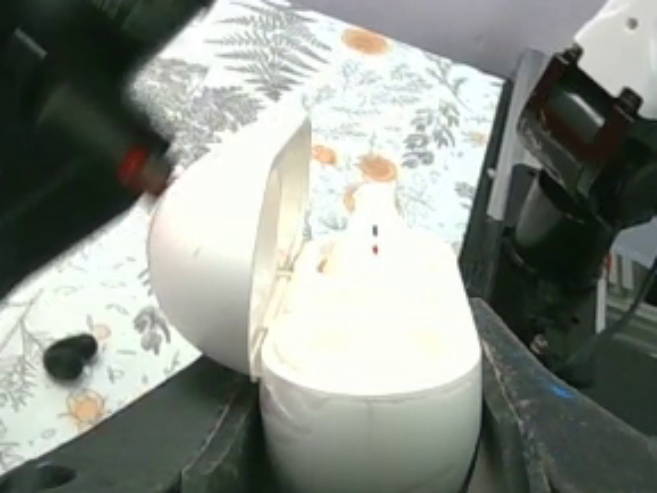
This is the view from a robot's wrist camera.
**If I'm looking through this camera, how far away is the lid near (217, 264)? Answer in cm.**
9.5cm

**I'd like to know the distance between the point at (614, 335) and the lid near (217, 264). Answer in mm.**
490mm

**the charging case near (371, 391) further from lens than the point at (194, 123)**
no

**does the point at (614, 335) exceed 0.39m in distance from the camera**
yes

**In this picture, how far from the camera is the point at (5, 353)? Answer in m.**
0.442m

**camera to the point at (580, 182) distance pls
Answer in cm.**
48.7cm

